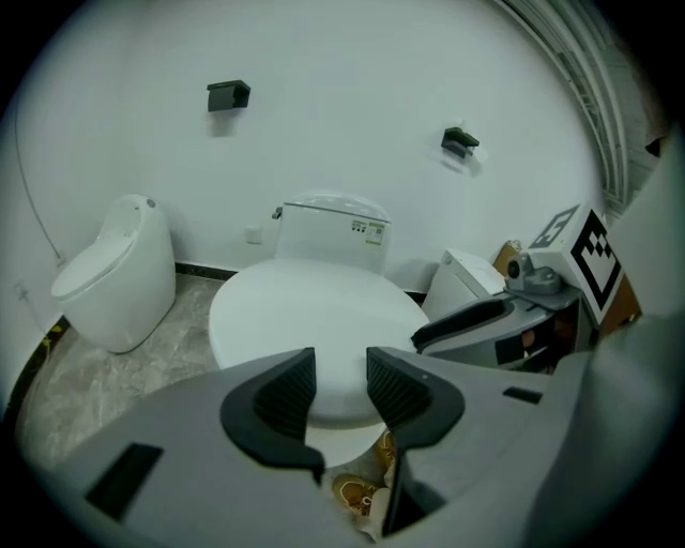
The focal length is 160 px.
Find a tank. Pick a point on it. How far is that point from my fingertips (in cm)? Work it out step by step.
Where the fingertips would meet: at (352, 344), depth ≈ 11.0 cm
Tank: at (326, 226), depth ≈ 51.7 cm
Ahead = object depth - fingertip depth = 51.7 - 11.0 = 40.7 cm
Right of the fingertips ≈ -5.6 cm
Down from the fingertips ≈ -19.9 cm
Distance = √(ahead² + right² + down²) = √(40.7² + (-5.6)² + (-19.9)²) = 45.6 cm
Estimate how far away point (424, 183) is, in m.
0.74
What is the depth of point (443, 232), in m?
0.90
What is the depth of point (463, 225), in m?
0.88
